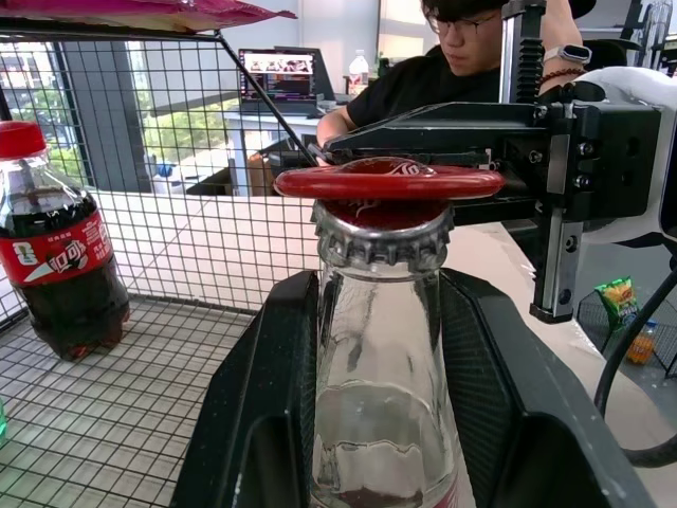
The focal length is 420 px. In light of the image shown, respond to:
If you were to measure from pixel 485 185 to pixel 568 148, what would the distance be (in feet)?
0.21

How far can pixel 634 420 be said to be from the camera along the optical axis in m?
0.25

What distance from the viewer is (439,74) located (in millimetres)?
894

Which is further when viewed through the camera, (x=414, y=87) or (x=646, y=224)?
(x=414, y=87)

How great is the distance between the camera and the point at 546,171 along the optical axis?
0.438ft

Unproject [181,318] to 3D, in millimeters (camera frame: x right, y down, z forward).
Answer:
(-126, 51, 335)

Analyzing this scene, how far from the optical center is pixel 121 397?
26.2cm

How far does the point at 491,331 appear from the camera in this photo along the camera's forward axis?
0.225 feet

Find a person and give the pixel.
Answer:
[444, 54]

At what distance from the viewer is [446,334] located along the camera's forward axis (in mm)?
90

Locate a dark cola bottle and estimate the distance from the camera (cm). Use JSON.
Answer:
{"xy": [56, 249], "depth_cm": 24.6}

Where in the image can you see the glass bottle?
(383, 350)

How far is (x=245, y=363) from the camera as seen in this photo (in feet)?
0.21

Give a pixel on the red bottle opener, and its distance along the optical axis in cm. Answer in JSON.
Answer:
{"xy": [390, 183], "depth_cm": 7.5}

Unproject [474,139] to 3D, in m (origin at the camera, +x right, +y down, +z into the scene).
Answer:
(0.041, -0.035, 0.126)

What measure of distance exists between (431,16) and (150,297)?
716 mm

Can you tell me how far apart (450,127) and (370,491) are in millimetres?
100

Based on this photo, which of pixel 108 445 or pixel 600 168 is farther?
pixel 108 445

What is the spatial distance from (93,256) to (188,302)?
0.10 meters

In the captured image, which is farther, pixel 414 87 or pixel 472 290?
pixel 414 87

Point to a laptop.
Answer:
(277, 77)

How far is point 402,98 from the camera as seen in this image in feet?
3.02
